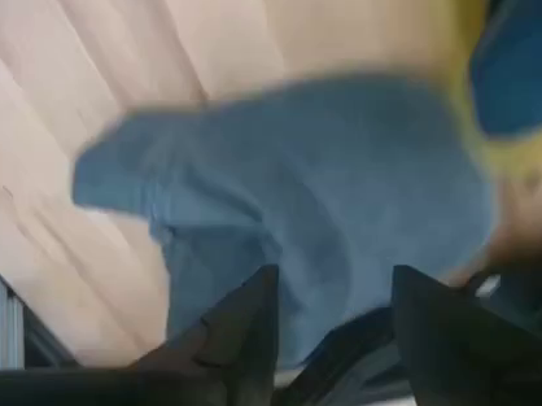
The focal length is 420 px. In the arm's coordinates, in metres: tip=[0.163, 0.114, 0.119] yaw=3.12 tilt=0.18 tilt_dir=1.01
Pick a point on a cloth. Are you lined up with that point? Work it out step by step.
Cloth: pixel (317, 178)
Where the gripper would land: (342, 132)
Error right in the picture: about -0.013 m
Error up in the picture: about -0.020 m
Picture right, in the arm's axes = (cos(yaw), sin(yaw)) = (cos(3.12), sin(3.12)) = (-1.000, 0.022)
Picture up, in the arm's axes = (-sin(yaw), cos(yaw)) = (-0.022, -1.000)
Move = error right * picture right + error up * picture up = -0.013 * (-1.000, 0.022) + (-0.020) * (-0.022, -1.000) = (0.013, 0.020) m
Goal = tip + move = (0.163, 0.114) + (0.013, 0.020) = (0.176, 0.134) m
Length of the move = sqrt(0.013^2 + 0.020^2) = 0.024 m
Lined up (within 0.02 m)? 0.024 >= 0.02, so no
